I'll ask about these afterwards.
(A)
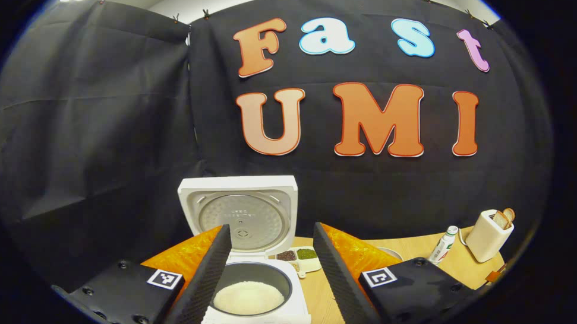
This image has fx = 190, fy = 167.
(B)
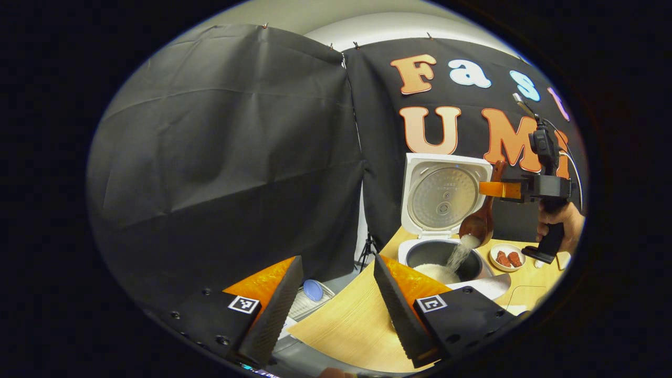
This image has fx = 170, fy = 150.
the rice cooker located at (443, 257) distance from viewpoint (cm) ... 40.0
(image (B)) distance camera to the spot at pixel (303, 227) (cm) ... 73.6
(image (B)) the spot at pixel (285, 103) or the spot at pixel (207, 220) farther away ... spot at pixel (285, 103)
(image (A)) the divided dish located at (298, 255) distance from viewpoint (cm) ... 63.7
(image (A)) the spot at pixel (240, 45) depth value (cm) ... 75.1
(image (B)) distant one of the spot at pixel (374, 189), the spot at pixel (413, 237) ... spot at pixel (374, 189)
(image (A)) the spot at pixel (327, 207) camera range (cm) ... 78.8
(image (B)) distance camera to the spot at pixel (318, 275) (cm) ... 100.2
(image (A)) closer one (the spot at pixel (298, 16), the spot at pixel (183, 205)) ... spot at pixel (183, 205)
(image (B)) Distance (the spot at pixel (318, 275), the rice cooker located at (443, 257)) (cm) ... 85.5
